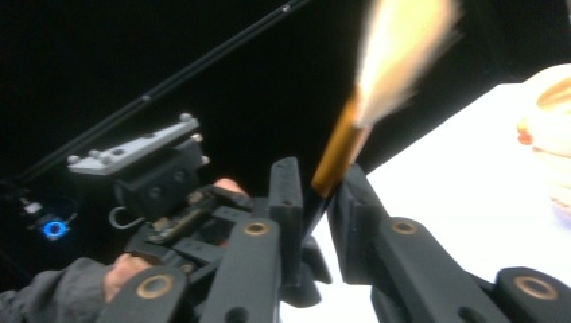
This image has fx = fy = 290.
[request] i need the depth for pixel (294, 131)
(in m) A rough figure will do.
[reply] 0.92
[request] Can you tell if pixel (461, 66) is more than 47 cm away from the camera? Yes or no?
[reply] Yes.
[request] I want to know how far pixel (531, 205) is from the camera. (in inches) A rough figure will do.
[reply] 11
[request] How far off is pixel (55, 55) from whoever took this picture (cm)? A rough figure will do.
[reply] 78
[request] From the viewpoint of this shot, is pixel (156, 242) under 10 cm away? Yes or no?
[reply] No.
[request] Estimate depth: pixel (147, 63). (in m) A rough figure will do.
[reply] 0.83
